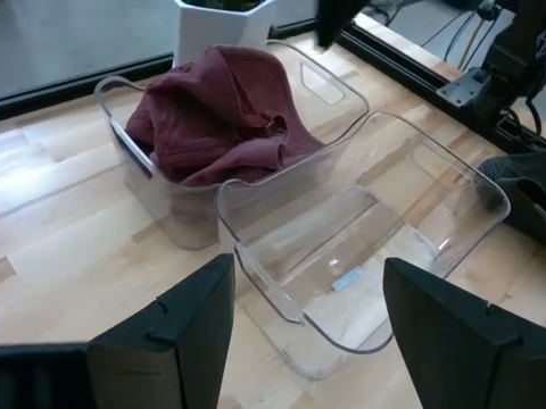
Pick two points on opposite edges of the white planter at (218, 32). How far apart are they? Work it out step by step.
True size ≈ 11.2 cm
Edges: (178, 32), (267, 32)
Size in the image = 267 - 178 = 89 px
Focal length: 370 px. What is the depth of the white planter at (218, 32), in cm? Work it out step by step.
Depth = focal length * true size / size in the image = 370 * 11.2 / 89 = 46.6 cm
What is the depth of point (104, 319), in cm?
31.4
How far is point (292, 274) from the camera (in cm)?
37.7
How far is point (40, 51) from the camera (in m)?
2.069
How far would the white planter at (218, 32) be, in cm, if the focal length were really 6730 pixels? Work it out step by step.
Depth = focal length * true size / size in the image = 6730 * 11.2 / 89 = 846.9 cm
